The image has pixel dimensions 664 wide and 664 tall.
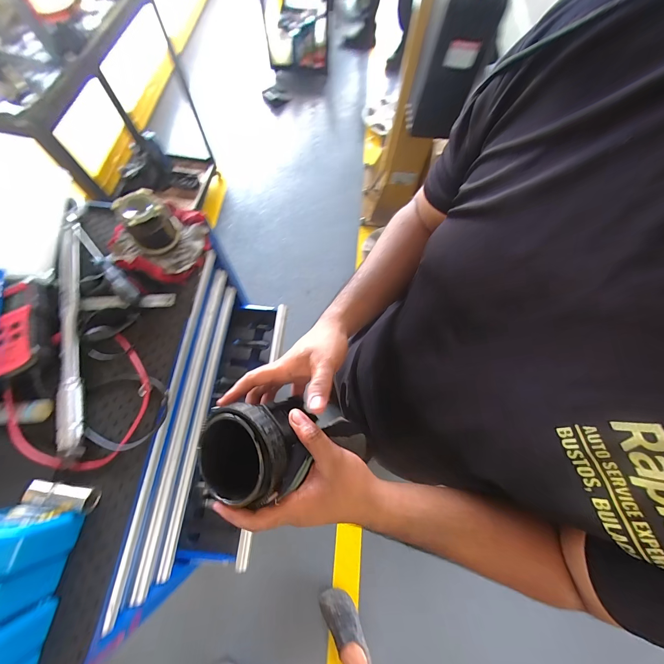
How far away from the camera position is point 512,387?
0.743 feet

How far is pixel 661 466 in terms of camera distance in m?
0.16

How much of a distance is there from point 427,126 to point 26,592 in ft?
5.23

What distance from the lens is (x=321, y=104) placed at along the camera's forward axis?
2292mm

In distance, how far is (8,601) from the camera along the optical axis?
0.30m

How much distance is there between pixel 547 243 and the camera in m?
0.20

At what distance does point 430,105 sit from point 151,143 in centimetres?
162.5

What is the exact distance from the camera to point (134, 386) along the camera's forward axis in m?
0.45

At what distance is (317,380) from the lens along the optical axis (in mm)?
307

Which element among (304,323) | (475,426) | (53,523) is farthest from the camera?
(304,323)

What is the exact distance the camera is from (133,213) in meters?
0.45

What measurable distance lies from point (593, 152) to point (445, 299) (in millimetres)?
137

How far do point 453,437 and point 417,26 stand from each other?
172.4 cm

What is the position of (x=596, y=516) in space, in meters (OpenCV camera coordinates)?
(0.171, 0.119, 0.190)

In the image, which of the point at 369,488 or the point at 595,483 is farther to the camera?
the point at 369,488

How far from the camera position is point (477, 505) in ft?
1.02

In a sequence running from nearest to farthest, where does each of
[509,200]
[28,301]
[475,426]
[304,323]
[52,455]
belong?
[509,200]
[475,426]
[52,455]
[28,301]
[304,323]

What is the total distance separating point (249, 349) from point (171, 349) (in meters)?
0.33

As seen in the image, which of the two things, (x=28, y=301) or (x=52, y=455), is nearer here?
(x=52, y=455)

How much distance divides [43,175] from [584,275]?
1.39m

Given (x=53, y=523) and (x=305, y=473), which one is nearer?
(x=305, y=473)

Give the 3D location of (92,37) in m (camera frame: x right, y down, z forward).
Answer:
(-0.857, -1.053, 1.049)

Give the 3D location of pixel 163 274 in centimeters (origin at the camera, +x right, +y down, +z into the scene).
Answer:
(-28.2, -9.6, 49.2)
